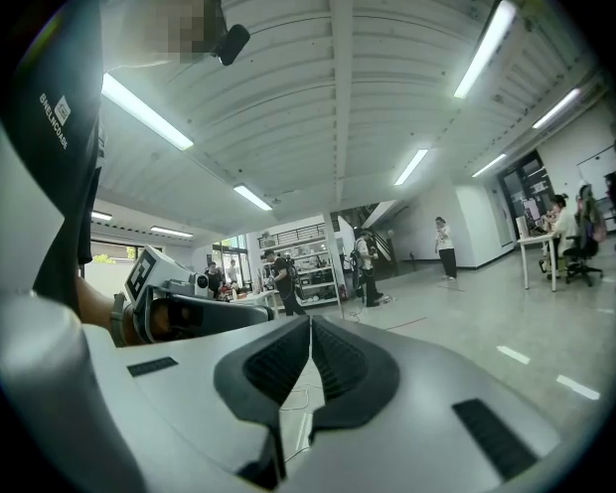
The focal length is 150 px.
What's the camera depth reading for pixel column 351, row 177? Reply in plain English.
The camera is 3.01 m from pixel column 351, row 177.
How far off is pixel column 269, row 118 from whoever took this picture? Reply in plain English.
Close to 1.42 m.
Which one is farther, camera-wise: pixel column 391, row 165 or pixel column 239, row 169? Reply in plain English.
Pixel column 391, row 165 is deeper.
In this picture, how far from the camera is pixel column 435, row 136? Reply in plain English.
It's 1.82 m away.
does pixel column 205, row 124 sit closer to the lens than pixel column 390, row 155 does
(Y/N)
Y
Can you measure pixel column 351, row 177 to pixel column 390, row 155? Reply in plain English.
Somewhere around 0.94 m.
